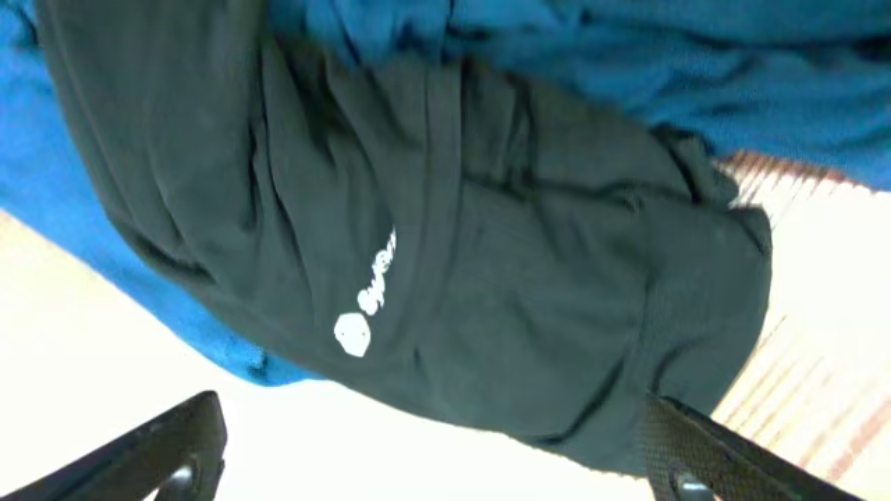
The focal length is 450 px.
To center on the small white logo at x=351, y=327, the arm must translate left.
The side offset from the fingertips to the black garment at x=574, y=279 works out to 6 cm to the right.
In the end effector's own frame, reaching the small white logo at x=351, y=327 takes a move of 4 cm to the left, 5 cm down and 10 cm forward.
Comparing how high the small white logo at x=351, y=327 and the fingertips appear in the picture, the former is higher.
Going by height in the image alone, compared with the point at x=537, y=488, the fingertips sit higher.
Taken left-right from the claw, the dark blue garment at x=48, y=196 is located 24 cm to the left.
